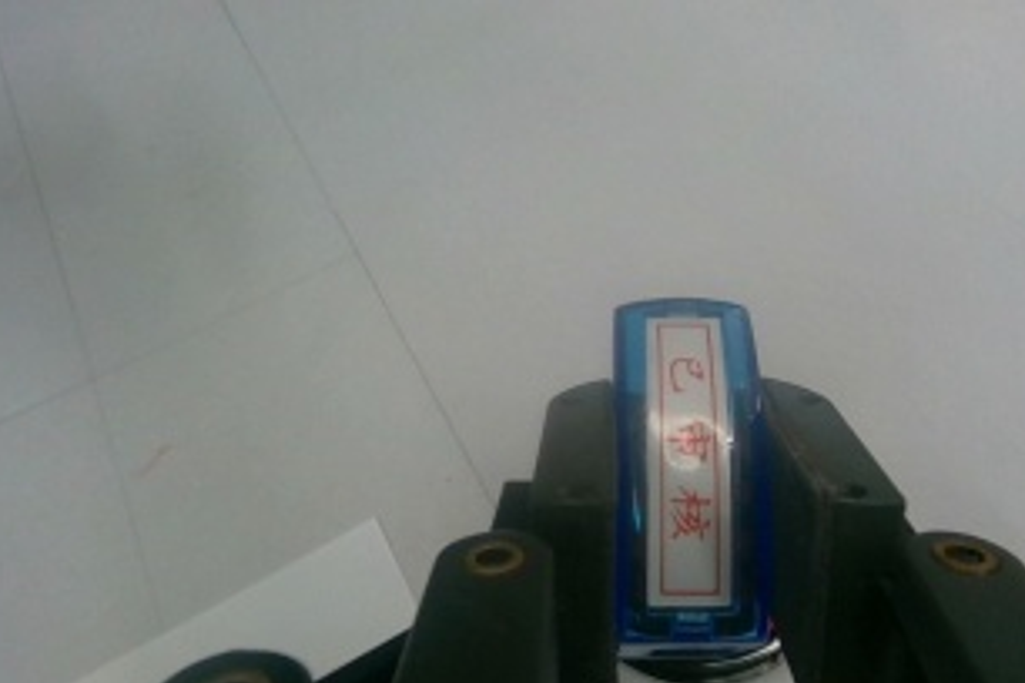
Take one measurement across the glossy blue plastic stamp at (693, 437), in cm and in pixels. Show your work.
Actual size ≈ 5.1 cm
Edge pixels: (693, 299), (693, 654)
Size in pixels = 654 - 299 = 355 px
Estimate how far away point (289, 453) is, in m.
0.216
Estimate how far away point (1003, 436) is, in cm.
20.4
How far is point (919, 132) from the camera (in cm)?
26.1
